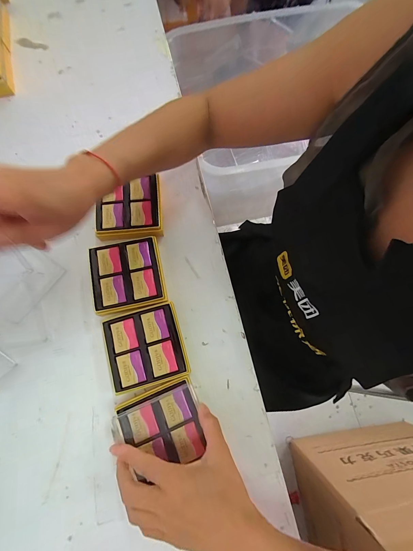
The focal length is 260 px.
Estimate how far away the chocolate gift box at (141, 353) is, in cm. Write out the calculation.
Edges: (107, 359), (182, 339)
Actual size ≈ 10.5 cm
Size in the image = sqrt((182 - 107)^2 + (359 - 339)^2) = 78 px
Distance from the camera = focal length * actual size / size in the image = 260 * 10.5 / 78 = 35.0 cm
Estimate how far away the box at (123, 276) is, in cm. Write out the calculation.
Edges: (91, 282), (162, 269)
Actual size ≈ 10.4 cm
Size in the image = sqrt((162 - 91)^2 + (282 - 269)^2) = 72 px
Distance from the camera = focal length * actual size / size in the image = 260 * 10.4 / 72 = 37.6 cm
